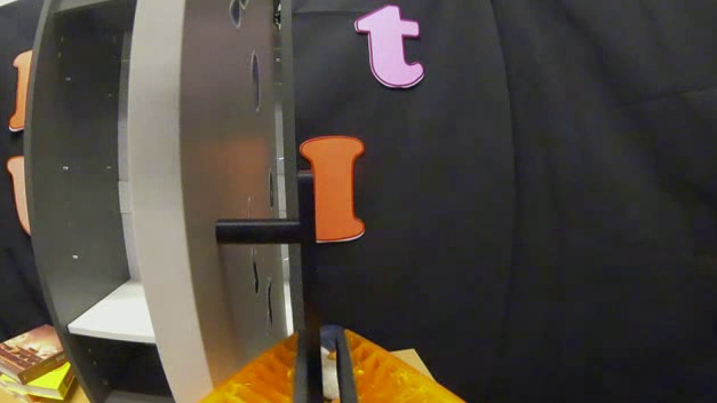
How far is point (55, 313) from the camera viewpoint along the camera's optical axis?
14.90 inches

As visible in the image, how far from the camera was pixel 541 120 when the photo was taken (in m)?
0.942

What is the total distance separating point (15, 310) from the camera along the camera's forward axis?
2.431 feet

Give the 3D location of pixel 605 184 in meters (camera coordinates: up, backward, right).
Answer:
(0.034, -0.748, 0.586)

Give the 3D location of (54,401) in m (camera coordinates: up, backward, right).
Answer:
(-0.527, -0.492, -0.639)

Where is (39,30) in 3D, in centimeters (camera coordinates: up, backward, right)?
(26.8, -32.2, -43.7)

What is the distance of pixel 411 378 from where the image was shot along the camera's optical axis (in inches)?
4.12

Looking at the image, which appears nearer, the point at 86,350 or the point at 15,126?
the point at 86,350

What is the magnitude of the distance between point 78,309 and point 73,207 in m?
0.188

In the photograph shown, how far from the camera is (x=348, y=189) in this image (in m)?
0.942

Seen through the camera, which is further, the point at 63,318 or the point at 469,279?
the point at 469,279

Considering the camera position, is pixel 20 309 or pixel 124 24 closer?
pixel 124 24

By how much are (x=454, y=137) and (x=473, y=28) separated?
1.289ft

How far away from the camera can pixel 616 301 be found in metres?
0.696

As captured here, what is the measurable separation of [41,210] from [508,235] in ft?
3.506

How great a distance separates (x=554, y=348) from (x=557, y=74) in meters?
0.843

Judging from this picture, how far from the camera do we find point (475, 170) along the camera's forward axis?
3.238 ft

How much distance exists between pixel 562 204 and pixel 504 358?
1.935 ft

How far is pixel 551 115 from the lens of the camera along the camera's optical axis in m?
0.894

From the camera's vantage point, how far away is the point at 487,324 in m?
1.026

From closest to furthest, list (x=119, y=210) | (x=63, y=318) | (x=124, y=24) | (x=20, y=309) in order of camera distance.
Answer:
(x=63, y=318) → (x=124, y=24) → (x=119, y=210) → (x=20, y=309)

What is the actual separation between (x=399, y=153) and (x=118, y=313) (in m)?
0.762

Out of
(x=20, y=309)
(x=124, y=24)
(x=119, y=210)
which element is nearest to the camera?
(x=124, y=24)
